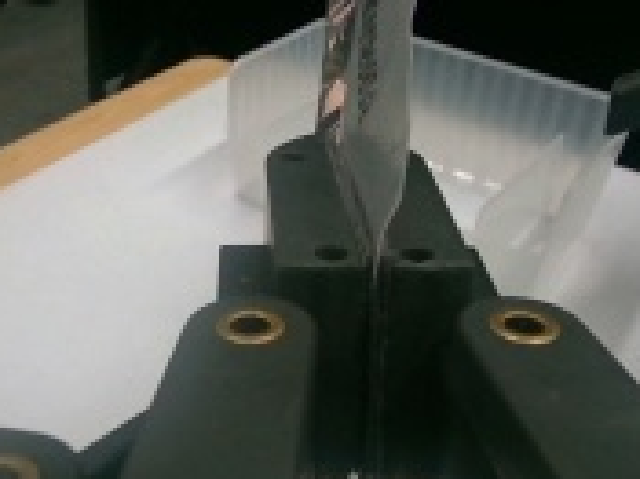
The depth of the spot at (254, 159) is 20.3in.
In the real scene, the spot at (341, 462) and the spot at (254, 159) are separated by 17.1in, point to point.
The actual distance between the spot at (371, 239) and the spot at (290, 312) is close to 0.7in.
